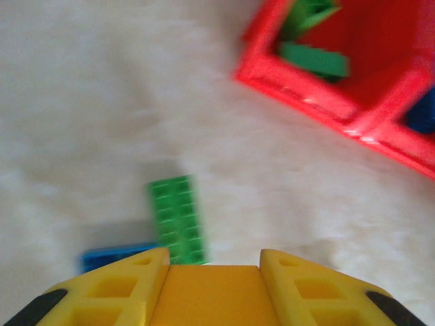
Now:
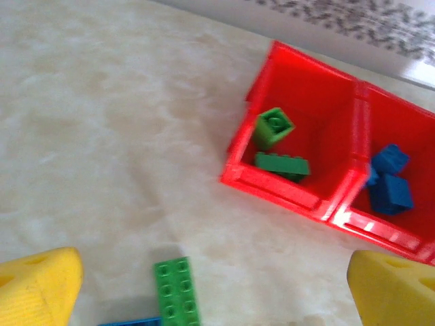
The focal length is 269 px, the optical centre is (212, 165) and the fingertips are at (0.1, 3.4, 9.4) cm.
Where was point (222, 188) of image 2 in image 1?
[235, 89]
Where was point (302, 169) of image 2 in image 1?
[340, 68]
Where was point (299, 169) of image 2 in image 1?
[336, 68]
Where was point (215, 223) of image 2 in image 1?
[224, 134]
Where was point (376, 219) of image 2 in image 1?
[417, 138]
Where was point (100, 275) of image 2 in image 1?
[80, 194]
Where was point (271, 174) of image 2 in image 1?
[300, 72]
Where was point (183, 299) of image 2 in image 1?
[186, 225]
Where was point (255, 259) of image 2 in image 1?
[269, 178]
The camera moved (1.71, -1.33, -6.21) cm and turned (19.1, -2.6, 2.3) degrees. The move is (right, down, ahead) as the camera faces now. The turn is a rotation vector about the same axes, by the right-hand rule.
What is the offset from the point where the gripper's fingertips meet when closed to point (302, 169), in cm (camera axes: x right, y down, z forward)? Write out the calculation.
Same point in image 1: (340, 68)
Lens distortion: small
Without the rotation = (340, 68) rotated by (-19.1, 2.6, -2.3) degrees = (345, 156)
Parallax in x = 345 − 302 = 43 px
Pixels from centre = 345 − 212 = 133 px
Depth = (focal length × move right − pixels from centre × move ahead) ÷ parallax = (269 × 1.71 − 133 × (-6.21)) ÷ 43 = (459.99 − (-825.93)) ÷ 43 = 1285.92 ÷ 43 = 29.9 cm
Right of the camera = (x − centre x) × depth ÷ focal length = (302 − 212) × 29.9 ÷ 269 = 10.0 cm
Down from the camera = (y − centre y) × depth ÷ focal length = (169 − 165) × 29.9 ÷ 269 = 0.4 cm
Offset = (right, down, depth) − fingertips = (10.0, 0.4, 29.9) − (0.1, 3.4, 9.4) = (9.9, -3.0, 20.5) cm
Between the fingers? no
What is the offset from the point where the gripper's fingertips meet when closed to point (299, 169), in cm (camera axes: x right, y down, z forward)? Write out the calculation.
Same point in image 1: (336, 68)
Lens distortion: small
Without the rotation = (336, 68) rotated by (-19.1, 2.6, -2.3) degrees = (341, 156)
Parallax in x = 341 − 299 = 42 px
Pixels from centre = 341 − 212 = 129 px
Depth = (focal length × move right − pixels from centre × move ahead) ÷ parallax = (269 × 1.71 − 129 × (-6.21)) ÷ 42 = (459.99 − (-801.09)) ÷ 42 = 1261.08 ÷ 42 = 30.0 cm
Right of the camera = (x − centre x) × depth ÷ focal length = (299 − 212) × 30.0 ÷ 269 = 9.7 cm
Down from the camera = (y − centre y) × depth ÷ focal length = (169 − 165) × 30.0 ÷ 269 = 0.4 cm
Offset = (right, down, depth) − fingertips = (9.7, 0.4, 30.0) − (0.1, 3.4, 9.4) = (9.6, -3.0, 20.6) cm
Between the fingers? no
